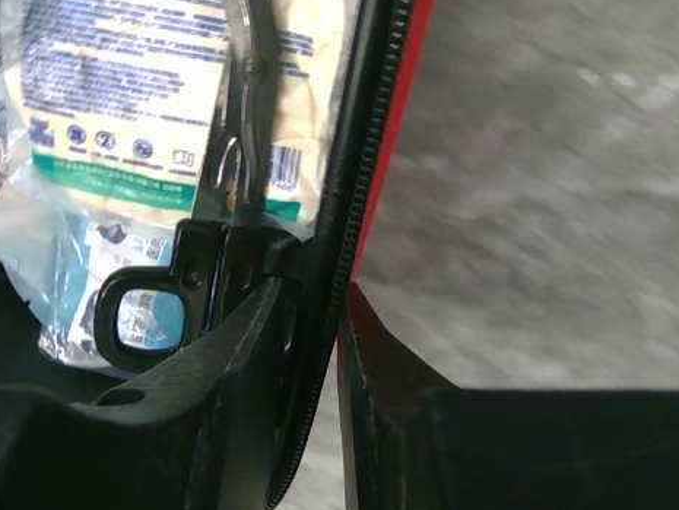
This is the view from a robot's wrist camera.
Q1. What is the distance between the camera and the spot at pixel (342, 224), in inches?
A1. Maybe 4.5 inches.

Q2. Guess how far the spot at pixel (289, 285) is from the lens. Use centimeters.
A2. Maybe 14.8 centimeters.

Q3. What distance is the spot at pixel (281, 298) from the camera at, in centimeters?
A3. I'd say 13.4 centimeters.

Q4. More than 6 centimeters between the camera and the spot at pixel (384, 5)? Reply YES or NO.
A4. YES

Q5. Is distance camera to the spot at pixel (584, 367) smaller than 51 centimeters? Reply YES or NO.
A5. YES

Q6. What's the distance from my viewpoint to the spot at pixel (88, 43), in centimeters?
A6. Somewhere near 14.1 centimeters.

